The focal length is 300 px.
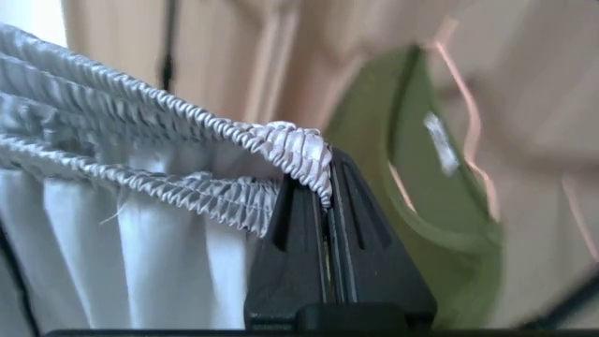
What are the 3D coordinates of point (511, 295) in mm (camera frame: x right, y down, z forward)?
(347, 204, 484)

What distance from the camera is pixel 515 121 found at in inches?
15.80

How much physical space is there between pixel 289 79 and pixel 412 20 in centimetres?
24.3

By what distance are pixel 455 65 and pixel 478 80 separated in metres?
0.037

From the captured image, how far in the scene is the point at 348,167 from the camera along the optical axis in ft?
0.384

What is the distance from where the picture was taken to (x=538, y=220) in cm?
42.3

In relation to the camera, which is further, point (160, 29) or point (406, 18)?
point (160, 29)

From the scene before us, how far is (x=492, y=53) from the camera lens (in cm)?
39.4

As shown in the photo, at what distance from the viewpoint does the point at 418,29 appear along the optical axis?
0.435m

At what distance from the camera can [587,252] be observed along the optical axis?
402 mm

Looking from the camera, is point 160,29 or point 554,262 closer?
point 554,262

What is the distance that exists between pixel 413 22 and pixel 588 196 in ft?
1.062

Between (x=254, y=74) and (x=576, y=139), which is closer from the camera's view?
(x=576, y=139)

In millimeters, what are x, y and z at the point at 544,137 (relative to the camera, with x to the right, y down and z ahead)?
(320, -41, 388)

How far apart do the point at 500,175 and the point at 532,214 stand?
69mm

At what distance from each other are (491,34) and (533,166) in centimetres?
18.5

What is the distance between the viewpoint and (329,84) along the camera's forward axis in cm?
56.8

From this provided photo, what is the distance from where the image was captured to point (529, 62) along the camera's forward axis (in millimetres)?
374

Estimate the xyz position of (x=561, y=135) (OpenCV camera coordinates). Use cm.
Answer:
(33.2, -4.3, 37.6)

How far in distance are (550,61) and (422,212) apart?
26.2 cm

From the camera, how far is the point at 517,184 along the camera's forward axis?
425mm
